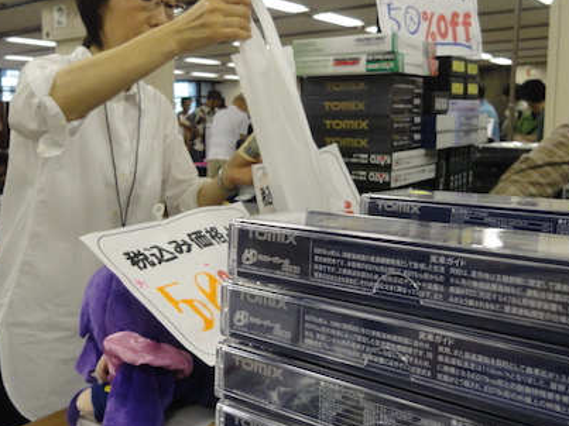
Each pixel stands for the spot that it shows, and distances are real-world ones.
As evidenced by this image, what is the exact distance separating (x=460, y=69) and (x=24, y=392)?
5.20 feet

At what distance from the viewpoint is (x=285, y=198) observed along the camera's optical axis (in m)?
0.73

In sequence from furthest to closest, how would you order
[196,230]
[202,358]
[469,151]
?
[469,151], [196,230], [202,358]

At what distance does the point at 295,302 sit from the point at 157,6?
2.92ft

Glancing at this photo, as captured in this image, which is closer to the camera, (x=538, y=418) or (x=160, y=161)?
(x=538, y=418)

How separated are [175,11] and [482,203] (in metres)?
0.93

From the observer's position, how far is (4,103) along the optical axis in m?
6.44

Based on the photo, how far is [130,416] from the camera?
0.57 m

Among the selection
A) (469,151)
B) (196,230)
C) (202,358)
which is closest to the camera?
(202,358)

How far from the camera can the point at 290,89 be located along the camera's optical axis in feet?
2.49

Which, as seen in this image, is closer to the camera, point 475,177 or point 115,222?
point 115,222

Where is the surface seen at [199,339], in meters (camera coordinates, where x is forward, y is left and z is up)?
(0.60, 0.09, -0.13)

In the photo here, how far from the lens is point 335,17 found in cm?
764

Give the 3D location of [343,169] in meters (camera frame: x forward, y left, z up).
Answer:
(1.05, -0.11, 0.08)

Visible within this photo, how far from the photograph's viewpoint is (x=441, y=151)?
1.85 metres

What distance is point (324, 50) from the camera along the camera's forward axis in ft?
4.94

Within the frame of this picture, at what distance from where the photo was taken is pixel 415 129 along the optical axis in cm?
165

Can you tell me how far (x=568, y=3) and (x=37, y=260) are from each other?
10.6 feet

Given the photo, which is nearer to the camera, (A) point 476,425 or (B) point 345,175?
(A) point 476,425

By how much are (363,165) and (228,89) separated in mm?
17836

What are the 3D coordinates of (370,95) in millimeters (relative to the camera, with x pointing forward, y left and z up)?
(1485, -223, 309)

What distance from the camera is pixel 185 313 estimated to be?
0.62 metres

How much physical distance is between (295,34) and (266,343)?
29.2 feet
